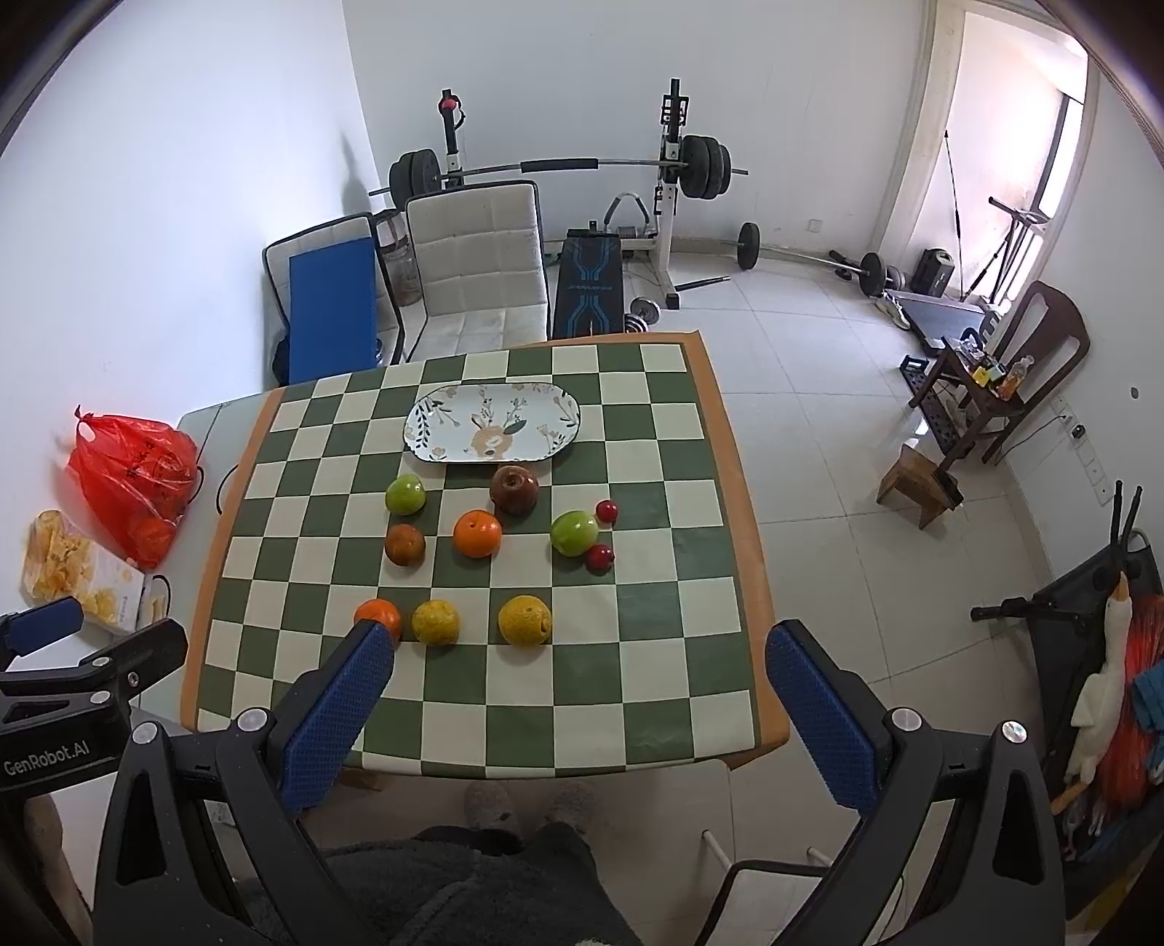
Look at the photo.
[request] Find the true width of the brownish-red fruit located at (x=511, y=487). [mm] Tell me briefly.
[reply] Approximately 63 millimeters.
[request] Tell me how wide the orange located at (x=479, y=530) is. [mm] Tell me briefly.
[reply] It's about 62 millimeters across.
[request] How far away from the viewer does the orange located at (x=479, y=530) sit (mm)? Tell me briefly.
[reply] The depth is 557 millimeters.
[request] Of the oval floral plate and the small red fruit located at (x=600, y=557), which is a longer way from the camera? Tell me briefly.
[reply] It's the oval floral plate.
